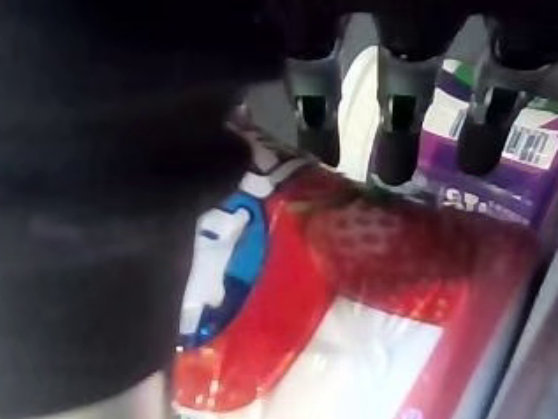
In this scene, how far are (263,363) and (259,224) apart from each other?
2.6 centimetres

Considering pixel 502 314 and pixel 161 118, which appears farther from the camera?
pixel 502 314

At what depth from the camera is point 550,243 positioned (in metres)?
0.117

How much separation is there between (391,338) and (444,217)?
0.025 m

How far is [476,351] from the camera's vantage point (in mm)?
87

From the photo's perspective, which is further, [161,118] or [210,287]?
[210,287]

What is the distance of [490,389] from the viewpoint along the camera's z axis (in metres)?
0.088

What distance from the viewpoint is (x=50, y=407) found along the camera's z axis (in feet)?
0.202

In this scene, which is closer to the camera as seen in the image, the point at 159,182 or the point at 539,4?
the point at 159,182

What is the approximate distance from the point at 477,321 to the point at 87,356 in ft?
0.204

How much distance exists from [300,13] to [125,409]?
6.0cm

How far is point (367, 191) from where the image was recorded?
10.4cm

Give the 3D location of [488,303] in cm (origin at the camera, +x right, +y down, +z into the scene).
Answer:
(3.7, 1.6, 8.9)

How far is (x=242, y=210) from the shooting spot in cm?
10.1

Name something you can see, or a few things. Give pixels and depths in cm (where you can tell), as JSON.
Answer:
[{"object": "purple pack", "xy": [525, 159]}, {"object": "red gum pack", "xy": [342, 337], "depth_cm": 9.3}]

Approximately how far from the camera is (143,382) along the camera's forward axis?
0.216ft

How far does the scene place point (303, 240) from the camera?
0.099m

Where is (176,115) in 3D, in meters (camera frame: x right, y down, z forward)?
(-0.010, -0.009, 0.055)
